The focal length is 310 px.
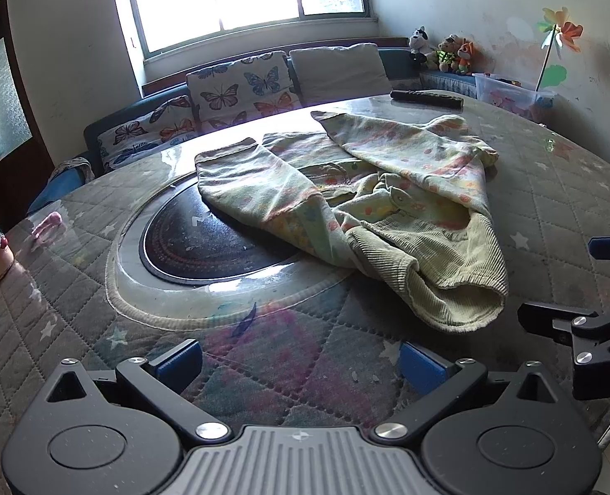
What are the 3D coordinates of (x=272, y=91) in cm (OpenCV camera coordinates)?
(-18.7, -91.8, 163.3)

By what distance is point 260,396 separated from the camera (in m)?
0.15

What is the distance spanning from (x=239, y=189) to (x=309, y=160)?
0.12m

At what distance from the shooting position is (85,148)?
1.58 m

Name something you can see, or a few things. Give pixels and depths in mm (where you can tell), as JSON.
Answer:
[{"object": "rumpled green jacket", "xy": [382, 210], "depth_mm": 252}, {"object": "paper pinwheel", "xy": [558, 28]}]

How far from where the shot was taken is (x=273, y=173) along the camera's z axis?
338 millimetres

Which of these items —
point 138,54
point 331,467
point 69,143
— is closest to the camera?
point 331,467

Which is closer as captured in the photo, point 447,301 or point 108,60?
point 447,301

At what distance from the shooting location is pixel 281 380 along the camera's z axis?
16.1cm

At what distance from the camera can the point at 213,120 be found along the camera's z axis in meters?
1.61

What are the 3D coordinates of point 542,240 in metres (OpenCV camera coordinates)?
(0.211, -0.011, 0.215)

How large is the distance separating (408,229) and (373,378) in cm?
12.2

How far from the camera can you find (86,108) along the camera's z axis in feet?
4.81

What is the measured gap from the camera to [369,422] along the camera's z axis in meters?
0.13

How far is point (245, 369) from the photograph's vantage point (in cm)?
16.9

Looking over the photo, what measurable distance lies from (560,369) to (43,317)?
43.9 cm

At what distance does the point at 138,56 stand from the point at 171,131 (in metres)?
0.87

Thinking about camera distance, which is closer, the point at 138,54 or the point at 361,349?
the point at 361,349
